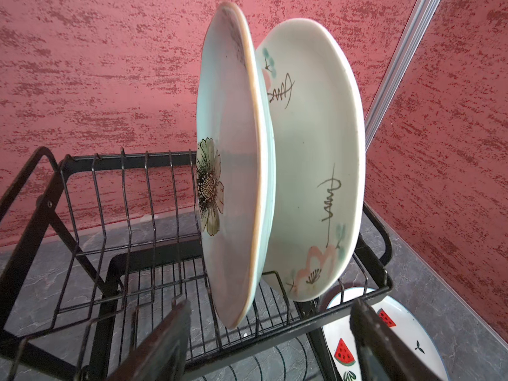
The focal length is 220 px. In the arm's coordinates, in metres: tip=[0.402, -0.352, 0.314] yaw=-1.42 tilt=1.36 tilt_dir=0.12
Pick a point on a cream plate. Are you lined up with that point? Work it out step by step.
Cream plate: at (301, 60)
Going straight down, the gripper lands at: (253, 355)
Error right in the image: about 0.010 m
Error up in the image: about 0.121 m
Image right, in the arm's axes = (cos(yaw), sin(yaw)) = (cos(-1.42), sin(-1.42)) = (0.150, -0.989)
Image up, in the arm's axes = (-sin(yaw), cos(yaw)) = (0.989, 0.150)
Move = error right * image right + error up * image up = 0.010 * (0.150, -0.989) + 0.121 * (0.989, 0.150) = (0.121, 0.008) m
New position = tip + move = (0.402, -0.352) + (0.121, 0.008) = (0.523, -0.344) m
Length of the move = sqrt(0.121^2 + 0.008^2) = 0.121 m
Lined up (within 0.02 m)? 0.121 >= 0.02, so no
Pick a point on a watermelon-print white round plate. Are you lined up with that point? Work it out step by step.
Watermelon-print white round plate: at (394, 314)
Going straight down, the gripper lands at: (253, 355)
Error right in the image: about 0.292 m
Error up in the image: about 0.136 m
Image right, in the arm's axes = (cos(yaw), sin(yaw)) = (cos(-1.42), sin(-1.42)) = (0.150, -0.989)
Image up, in the arm's axes = (-sin(yaw), cos(yaw)) = (0.989, 0.150)
Move = error right * image right + error up * image up = 0.292 * (0.150, -0.989) + 0.136 * (0.989, 0.150) = (0.178, -0.268) m
New position = tip + move = (0.402, -0.352) + (0.178, -0.268) = (0.580, -0.620) m
Length of the move = sqrt(0.178^2 + (-0.268)^2) = 0.322 m
Lined up (within 0.02 m)? 0.322 >= 0.02, so no
